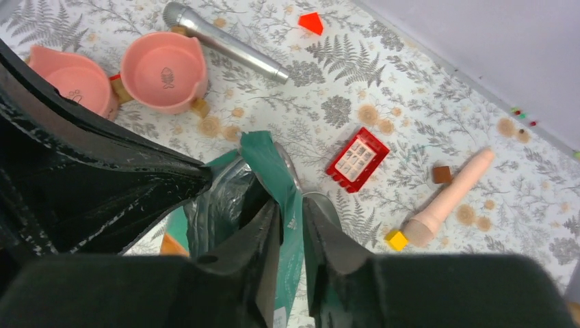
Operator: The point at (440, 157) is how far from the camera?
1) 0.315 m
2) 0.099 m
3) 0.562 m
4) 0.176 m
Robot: 3
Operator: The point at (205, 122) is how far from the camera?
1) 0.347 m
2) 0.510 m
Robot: 2
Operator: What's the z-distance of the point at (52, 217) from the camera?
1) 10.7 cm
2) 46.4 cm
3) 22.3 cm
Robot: 1
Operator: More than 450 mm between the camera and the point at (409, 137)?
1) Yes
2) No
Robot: 1
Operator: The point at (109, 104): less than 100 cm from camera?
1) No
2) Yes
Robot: 2
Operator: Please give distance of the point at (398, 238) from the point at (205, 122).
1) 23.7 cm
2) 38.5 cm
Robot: 2
